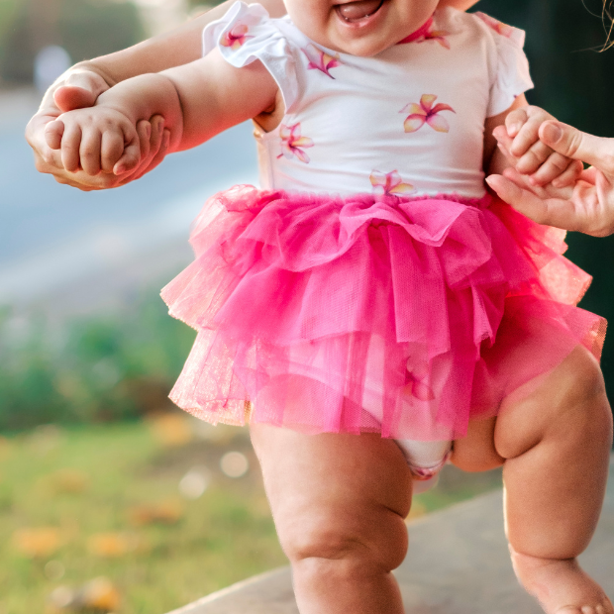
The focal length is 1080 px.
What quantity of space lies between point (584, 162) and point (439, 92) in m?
0.23

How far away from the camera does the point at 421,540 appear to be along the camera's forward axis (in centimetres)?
263

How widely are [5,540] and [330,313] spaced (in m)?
2.40

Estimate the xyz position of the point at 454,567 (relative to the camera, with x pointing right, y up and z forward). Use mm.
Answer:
(334, -590, 2494)

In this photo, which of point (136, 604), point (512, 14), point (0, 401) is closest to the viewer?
point (136, 604)

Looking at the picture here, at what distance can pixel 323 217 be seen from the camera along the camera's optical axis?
1.45 m

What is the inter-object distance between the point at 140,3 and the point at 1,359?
571cm

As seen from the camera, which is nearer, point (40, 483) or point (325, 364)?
point (325, 364)

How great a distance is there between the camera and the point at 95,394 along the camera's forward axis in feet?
16.2

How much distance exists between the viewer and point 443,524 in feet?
8.90

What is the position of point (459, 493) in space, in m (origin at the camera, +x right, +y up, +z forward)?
(0.53, -0.65, 3.83)

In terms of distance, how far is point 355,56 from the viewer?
148cm

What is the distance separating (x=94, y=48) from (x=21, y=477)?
629 cm

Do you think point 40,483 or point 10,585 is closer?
point 10,585

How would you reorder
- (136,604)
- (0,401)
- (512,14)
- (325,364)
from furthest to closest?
1. (0,401)
2. (512,14)
3. (136,604)
4. (325,364)

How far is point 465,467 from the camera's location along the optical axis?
1.57 metres

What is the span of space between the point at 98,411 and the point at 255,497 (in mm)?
1267

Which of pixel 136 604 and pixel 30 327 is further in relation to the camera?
pixel 30 327

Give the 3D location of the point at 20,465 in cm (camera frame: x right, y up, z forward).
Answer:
(-110, -61, 417)

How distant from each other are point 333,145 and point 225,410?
15.6 inches

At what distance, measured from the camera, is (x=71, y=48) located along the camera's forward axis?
943 centimetres

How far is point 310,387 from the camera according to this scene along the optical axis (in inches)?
55.9

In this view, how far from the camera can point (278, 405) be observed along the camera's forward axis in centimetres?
143
